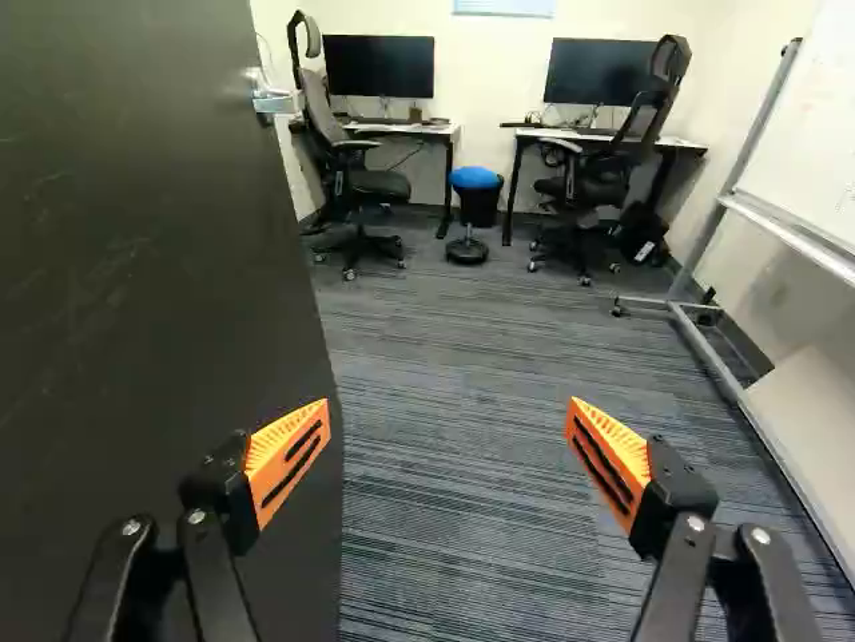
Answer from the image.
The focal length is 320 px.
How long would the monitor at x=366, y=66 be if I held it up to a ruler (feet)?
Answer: 2.7 ft.
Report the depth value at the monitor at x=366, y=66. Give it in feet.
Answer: 7.7 ft.
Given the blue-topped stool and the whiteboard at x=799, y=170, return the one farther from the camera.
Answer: The blue-topped stool.
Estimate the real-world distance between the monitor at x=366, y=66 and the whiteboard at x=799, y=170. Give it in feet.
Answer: 8.7 ft.
